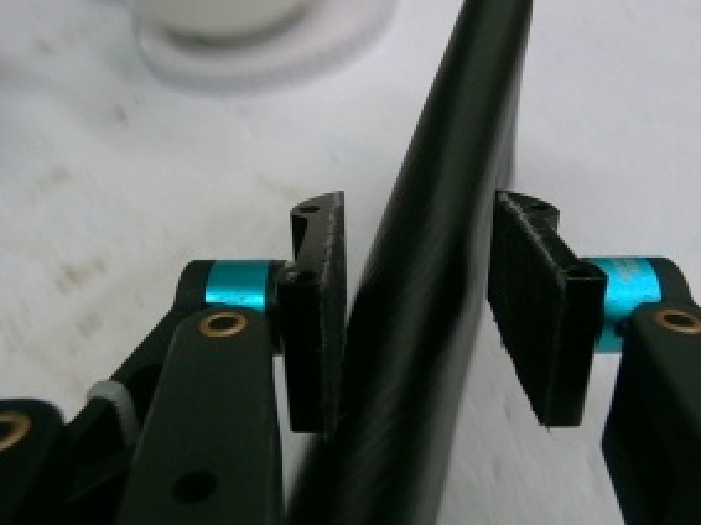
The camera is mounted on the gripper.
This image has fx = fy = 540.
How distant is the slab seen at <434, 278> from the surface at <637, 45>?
~0.240 m
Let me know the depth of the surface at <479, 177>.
~0.133 m
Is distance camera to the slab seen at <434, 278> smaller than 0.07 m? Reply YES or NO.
NO
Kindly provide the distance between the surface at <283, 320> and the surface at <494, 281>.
~0.057 m
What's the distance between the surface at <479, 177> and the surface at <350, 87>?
~0.176 m
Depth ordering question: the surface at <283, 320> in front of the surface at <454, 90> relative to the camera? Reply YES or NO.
YES
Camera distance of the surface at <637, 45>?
~0.274 m
